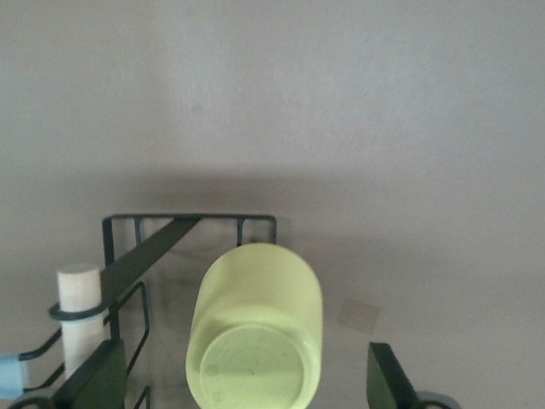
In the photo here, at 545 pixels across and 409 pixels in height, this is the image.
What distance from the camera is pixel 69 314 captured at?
14.3 centimetres

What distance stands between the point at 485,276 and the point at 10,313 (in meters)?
0.379

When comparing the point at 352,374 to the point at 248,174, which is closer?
the point at 248,174

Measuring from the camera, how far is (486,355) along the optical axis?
1.056 ft

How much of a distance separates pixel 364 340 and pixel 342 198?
11.5 cm

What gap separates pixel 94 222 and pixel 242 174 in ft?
0.399

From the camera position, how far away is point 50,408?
108mm

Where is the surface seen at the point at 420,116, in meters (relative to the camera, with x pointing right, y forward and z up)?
(0.107, 0.295, 0.064)

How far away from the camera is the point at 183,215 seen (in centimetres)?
30.8

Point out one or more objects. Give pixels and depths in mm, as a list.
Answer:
- yellow cup (254, 337): 163 mm

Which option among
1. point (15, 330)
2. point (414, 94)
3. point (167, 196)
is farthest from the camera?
point (15, 330)

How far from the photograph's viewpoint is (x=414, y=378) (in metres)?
0.328

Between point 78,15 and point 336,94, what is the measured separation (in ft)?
0.638

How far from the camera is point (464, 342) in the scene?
0.321 m

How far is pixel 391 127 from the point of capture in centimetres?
29.7

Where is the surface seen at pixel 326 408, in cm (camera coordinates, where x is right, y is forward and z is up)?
(4.4, 33.6, -16.7)

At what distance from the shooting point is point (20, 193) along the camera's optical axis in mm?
319
